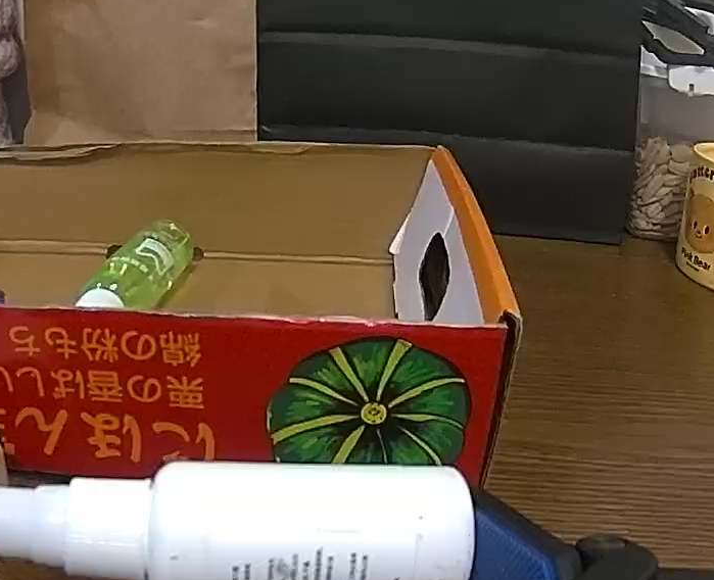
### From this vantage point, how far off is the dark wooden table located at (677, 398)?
32.0 centimeters

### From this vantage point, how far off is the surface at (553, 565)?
10.1 centimeters

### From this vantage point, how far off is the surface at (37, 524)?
11.7 centimeters

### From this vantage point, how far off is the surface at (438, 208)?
37.0 centimeters

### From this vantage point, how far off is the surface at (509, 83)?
48.1 centimeters

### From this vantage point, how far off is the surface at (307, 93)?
49.8 centimeters

